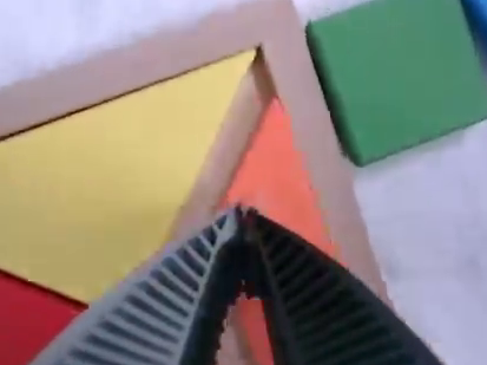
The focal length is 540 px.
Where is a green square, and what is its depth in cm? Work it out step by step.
Position in the image: (403, 82)
Edge pixels: (327, 97), (471, 43)
Span in the image = √((471 - 327)² + (97 - 43)²) = 154 px
Physical span ≈ 3.4 cm
Distance from the camera = focal length · physical span / span in the image = 540 · 3.4 / 154 = 11.9 cm
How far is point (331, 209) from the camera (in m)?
0.12
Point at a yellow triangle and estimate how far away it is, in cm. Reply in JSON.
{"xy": [65, 203], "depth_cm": 11.7}
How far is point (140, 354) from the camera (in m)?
0.09
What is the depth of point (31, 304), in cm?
11.8
